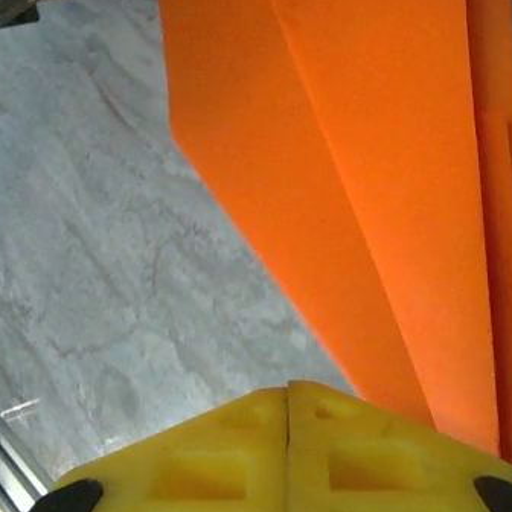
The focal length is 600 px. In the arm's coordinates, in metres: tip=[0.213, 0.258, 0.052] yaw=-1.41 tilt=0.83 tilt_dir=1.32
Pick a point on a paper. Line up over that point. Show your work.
Paper: at (387, 128)
Where the gripper would land: (417, 346)
Gap right in the picture ≈ -0.006 m
Gap up in the picture ≈ 0.044 m
Picture right, in the arm's axes = (cos(yaw), sin(yaw)) = (cos(-1.41), sin(-1.41)) = (0.160, -0.987)
Picture up, in the arm's axes = (-sin(yaw), cos(yaw)) = (0.987, 0.160)
Move = gap right × picture right + gap up × picture up = -0.006 × (0.160, -0.987) + 0.044 × (0.987, 0.160) = (0.042, 0.013) m
New position = tip + move = (0.213, 0.258) + (0.042, 0.013) = (0.255, 0.271) m
Distance to move = √(0.042² + 0.013²) = 0.044 m
Already lined up (within 0.02 m)? 0.044 ≥ 0.02, so no
